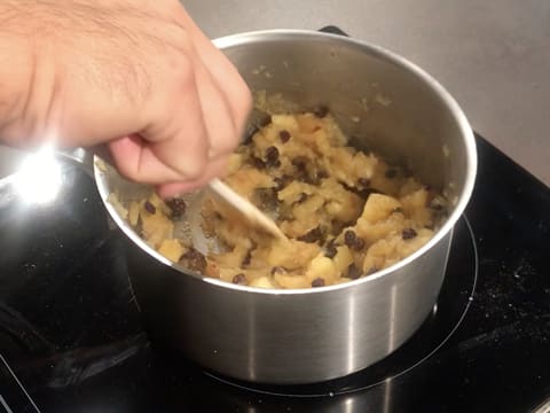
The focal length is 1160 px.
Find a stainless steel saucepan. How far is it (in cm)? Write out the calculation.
Position in the image: (339, 309)
Endpoints: (233, 374), (405, 61)
Apparent size = √((405 − 233)² + (374 − 61)²) = 357 px
Actual size ≈ 17.8 cm
Depth = focal length × actual size / apparent size = 1160 × 17.8 / 357 = 57.8 cm
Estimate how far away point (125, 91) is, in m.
0.47
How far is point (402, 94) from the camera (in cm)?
64.7
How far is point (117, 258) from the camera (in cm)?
66.2
